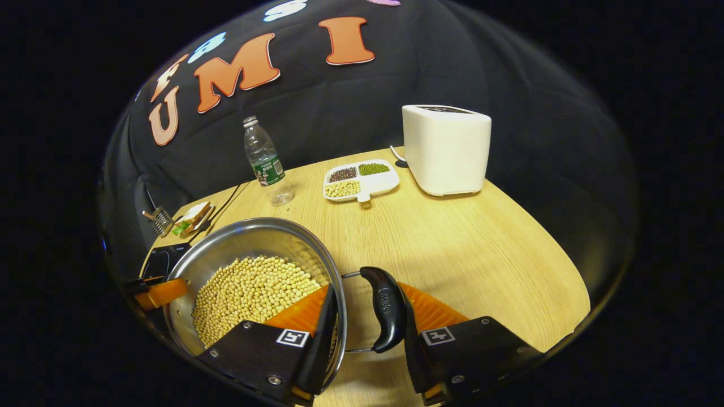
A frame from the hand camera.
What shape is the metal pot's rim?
The metal pot's rim is round.

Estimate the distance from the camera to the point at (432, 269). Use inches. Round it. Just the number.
7

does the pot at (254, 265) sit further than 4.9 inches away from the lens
Yes

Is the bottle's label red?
No, it's green.

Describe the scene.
A gripper is near the black handle of a metal pot of yellowish beans on a light wooden table. A plastic bottle, a white divided dish and a white appliance stand further back. Behind them is a dark cloth backdrop with colorful letters on it.

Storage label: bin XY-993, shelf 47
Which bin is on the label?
The label says bin XY-993.

